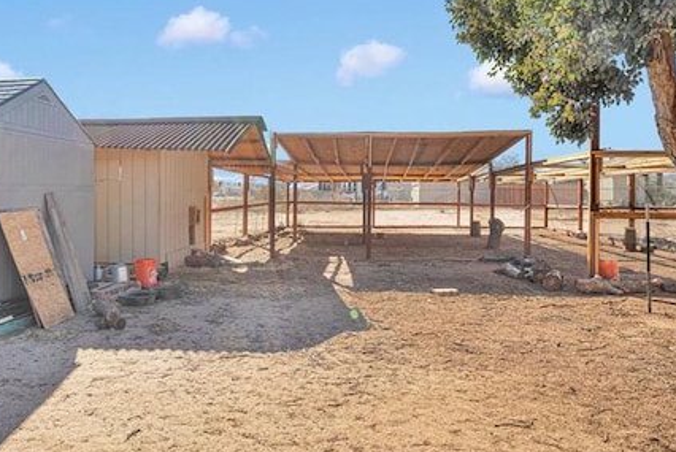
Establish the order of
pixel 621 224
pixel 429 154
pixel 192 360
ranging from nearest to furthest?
pixel 192 360
pixel 429 154
pixel 621 224

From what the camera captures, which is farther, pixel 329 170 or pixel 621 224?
pixel 621 224

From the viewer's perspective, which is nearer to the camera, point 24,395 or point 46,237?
point 24,395

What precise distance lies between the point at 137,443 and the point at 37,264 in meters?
4.14

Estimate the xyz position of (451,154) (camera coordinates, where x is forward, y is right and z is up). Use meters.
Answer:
(14.58, 2.98, 1.94)

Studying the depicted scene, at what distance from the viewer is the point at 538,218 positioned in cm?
2880

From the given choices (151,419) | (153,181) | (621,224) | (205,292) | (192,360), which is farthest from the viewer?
(621,224)

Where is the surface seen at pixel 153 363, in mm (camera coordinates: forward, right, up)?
(5280, -1853, -1369)

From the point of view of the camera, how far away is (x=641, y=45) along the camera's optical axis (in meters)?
5.83

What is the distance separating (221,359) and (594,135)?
24.6ft

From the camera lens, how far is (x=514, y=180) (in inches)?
746

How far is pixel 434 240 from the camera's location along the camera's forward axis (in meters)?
17.9

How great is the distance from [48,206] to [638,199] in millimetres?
27911

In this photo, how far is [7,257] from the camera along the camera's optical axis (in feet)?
21.5

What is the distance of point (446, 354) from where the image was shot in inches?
231

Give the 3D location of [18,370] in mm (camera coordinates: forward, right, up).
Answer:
(4939, -3064, -1382)

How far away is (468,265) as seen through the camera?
489 inches

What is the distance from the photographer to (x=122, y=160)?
33.2ft

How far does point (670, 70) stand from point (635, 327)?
3189 millimetres

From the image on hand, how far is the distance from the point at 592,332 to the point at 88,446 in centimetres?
586

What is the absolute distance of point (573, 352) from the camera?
6.10m

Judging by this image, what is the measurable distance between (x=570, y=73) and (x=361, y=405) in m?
4.73

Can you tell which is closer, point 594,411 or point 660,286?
point 594,411
